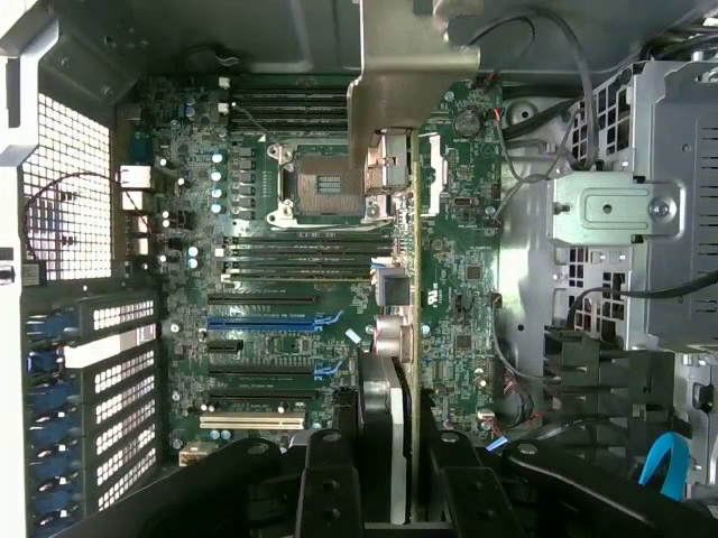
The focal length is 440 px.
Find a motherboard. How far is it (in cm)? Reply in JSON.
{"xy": [275, 235], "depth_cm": 36.9}
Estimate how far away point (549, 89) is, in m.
0.378
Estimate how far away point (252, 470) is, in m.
0.093
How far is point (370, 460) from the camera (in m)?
0.116
